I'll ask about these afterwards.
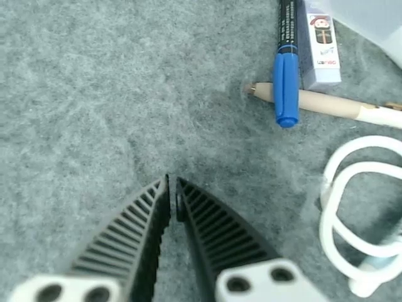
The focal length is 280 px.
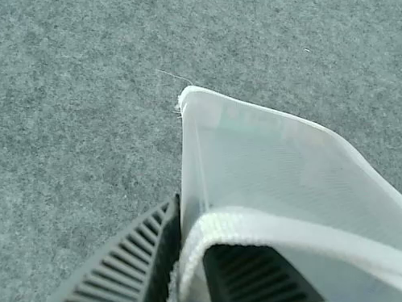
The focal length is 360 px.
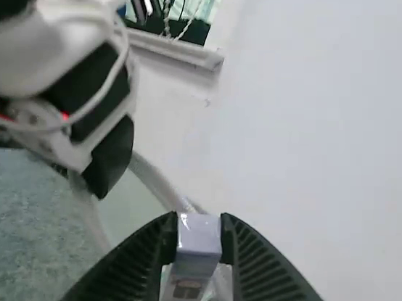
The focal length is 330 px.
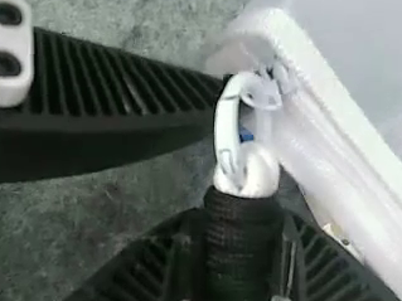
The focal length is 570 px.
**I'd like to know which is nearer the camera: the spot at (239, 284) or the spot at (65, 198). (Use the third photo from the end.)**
I'd say the spot at (239, 284).

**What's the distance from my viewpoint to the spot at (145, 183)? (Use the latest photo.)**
Looks like 25.1 cm.

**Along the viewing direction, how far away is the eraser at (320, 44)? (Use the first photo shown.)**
It's roughly 16.8 cm from the lens.

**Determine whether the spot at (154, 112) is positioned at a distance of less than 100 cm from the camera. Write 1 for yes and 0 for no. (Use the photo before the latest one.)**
1

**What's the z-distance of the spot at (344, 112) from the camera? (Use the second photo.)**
Roughly 32.2 cm.

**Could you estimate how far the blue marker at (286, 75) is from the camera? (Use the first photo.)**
Depth: 15.9 cm.

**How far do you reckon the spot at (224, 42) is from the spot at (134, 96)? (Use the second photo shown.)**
roughly 9.6 cm

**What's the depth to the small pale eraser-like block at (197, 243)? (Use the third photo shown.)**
Estimated at 11.8 cm.

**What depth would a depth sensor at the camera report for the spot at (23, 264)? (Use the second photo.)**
The spot at (23, 264) sits about 24.1 cm away.

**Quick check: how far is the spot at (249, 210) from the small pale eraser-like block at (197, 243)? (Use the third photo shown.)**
Just about 39.0 cm.

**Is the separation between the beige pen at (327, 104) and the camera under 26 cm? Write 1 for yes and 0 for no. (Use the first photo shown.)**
1

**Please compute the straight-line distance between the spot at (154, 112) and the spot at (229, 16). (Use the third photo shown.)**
Approximately 23.4 cm.

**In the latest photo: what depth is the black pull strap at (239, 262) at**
Depth: 12.5 cm.

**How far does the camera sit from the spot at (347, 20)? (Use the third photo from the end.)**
Roughly 35.2 cm.

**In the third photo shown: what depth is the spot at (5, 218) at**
About 37.6 cm from the camera.

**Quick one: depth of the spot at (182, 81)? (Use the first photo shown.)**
Its depth is about 18.0 cm.

